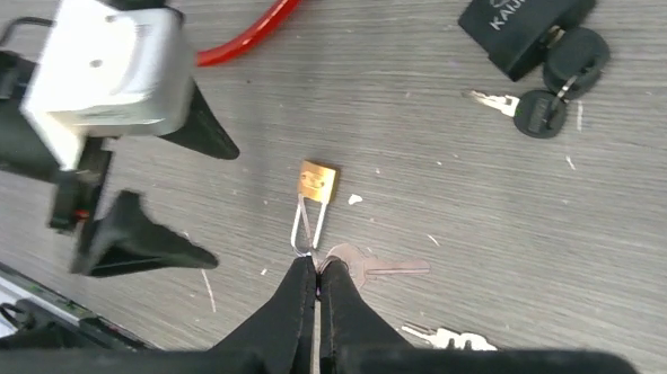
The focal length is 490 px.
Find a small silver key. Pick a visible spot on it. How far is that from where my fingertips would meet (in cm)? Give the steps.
Where the fingertips would meet: at (317, 270), depth ≈ 14.9 cm
Small silver key: at (503, 103), depth ≈ 29.1 cm
Forward = object depth − fingertip depth = 29.1 − 14.9 = 14.2 cm
Right of the fingertips ≈ 10.9 cm
Down from the fingertips ≈ -8.3 cm
Straight-line distance = √(forward² + right² + down²) = √(14.2² + 10.9² + (-8.3)²) = 19.7 cm
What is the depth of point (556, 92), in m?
0.266
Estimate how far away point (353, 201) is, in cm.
35.4
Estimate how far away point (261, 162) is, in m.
0.398
